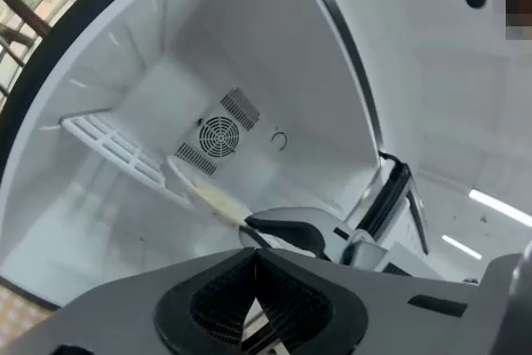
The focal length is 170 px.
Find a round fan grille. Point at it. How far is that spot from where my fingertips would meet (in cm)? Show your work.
Where the fingertips would meet: at (263, 242), depth: about 11.0 cm
Round fan grille: at (220, 133), depth: about 32.6 cm
Ahead = object depth - fingertip depth = 32.6 - 11.0 = 21.6 cm
Right of the fingertips: about -6.8 cm
Down from the fingertips: about -11.0 cm
Distance = sqrt(ahead^2 + right^2 + down^2) = sqrt(21.6^2 + (-6.8)^2 + (-11.0)^2) = 25.2 cm
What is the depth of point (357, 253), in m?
0.12
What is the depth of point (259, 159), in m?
0.40
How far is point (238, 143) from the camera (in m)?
0.36
